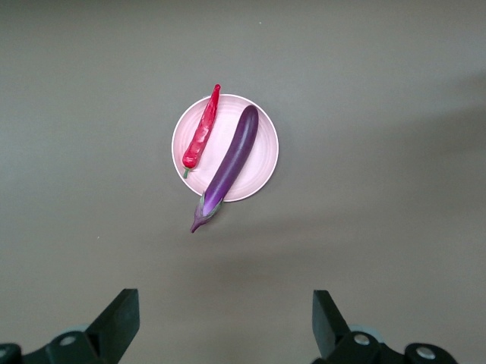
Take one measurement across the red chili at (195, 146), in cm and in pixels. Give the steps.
True size ≈ 15.4 cm
Opposite edges: (183, 174), (218, 98)
Apparent size = sqrt((218 - 183)^2 + (174 - 98)^2) = 84 px
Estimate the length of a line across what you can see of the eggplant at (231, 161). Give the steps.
True size ≈ 23.3 cm
Opposite edges: (200, 225), (257, 109)
Apparent size = sqrt((257 - 200)^2 + (225 - 109)^2) = 129 px
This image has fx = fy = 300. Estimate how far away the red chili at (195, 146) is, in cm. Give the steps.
Distance from the camera = focal length * true size / apparent size = 300 * 15.4 / 84 = 55.0 cm
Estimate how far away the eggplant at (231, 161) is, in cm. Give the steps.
Distance from the camera = focal length * true size / apparent size = 300 * 23.3 / 129 = 54.2 cm
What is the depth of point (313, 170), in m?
0.57
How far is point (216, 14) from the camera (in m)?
0.54
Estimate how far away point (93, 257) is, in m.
0.59
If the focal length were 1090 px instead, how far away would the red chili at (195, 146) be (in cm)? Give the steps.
Distance from the camera = focal length * true size / apparent size = 1090 * 15.4 / 84 = 199.8 cm
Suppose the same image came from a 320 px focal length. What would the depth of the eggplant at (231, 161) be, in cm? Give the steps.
Distance from the camera = focal length * true size / apparent size = 320 * 23.3 / 129 = 57.8 cm
